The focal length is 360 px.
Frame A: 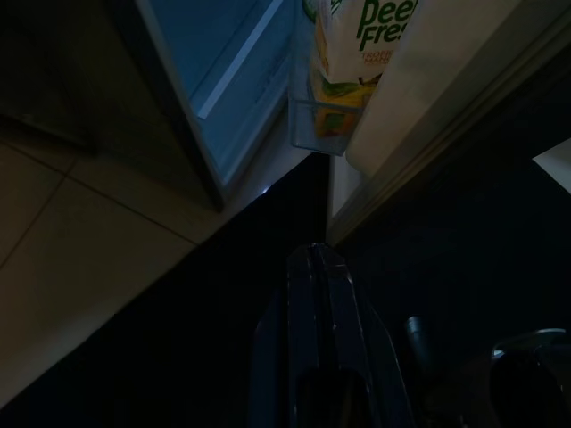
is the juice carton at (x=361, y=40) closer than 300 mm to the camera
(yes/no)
Yes.
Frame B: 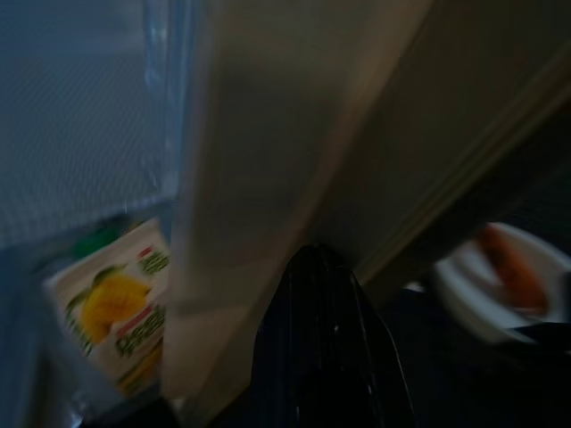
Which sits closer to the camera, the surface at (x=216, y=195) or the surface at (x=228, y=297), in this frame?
The surface at (x=216, y=195).
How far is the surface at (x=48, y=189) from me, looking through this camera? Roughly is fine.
~306 mm.
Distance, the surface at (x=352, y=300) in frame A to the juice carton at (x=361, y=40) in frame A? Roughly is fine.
~204 mm.
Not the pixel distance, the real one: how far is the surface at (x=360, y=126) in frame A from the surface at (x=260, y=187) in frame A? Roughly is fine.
~420 mm.
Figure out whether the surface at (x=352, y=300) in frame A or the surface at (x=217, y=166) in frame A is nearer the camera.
The surface at (x=352, y=300) in frame A.
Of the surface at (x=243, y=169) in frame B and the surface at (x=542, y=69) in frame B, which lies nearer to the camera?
The surface at (x=542, y=69) in frame B.
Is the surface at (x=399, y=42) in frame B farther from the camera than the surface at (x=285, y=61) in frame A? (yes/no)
No.
